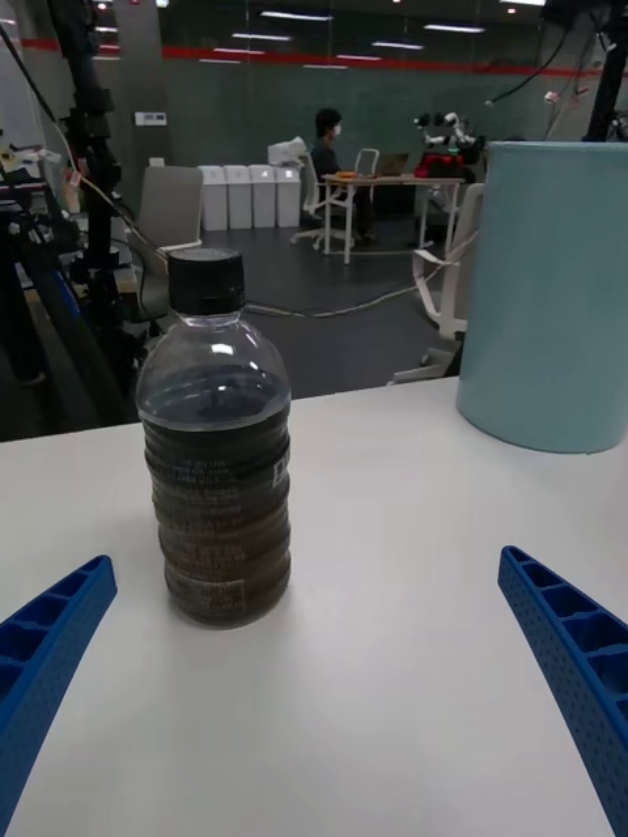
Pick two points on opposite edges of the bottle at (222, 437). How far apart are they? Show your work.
Actual size ≈ 6.5 cm
Edges: (144, 437), (289, 437)
Size in pixels = 289 − 144 = 145 px
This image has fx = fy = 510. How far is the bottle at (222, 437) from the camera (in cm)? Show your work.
Depth = focal length × actual size / size in pixels = 510 × 6.5 / 145 = 22.9 cm
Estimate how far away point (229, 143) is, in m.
6.26
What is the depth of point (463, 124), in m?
5.18
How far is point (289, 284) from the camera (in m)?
4.24
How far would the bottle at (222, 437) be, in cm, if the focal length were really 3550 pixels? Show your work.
Depth = focal length × actual size / size in pixels = 3550 × 6.5 / 145 = 159.1 cm
